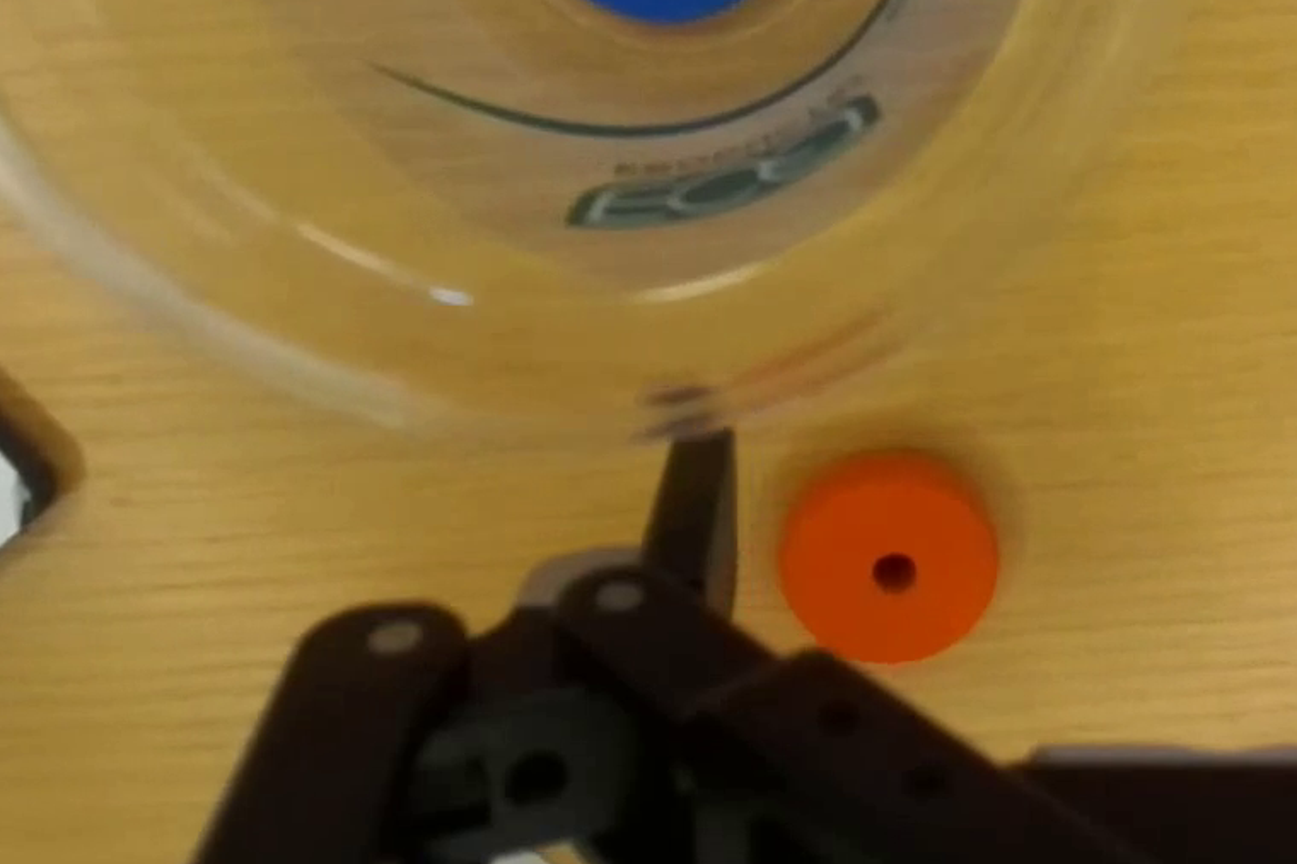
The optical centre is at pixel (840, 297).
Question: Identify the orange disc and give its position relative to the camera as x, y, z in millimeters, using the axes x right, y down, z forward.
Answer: 9, 41, 211

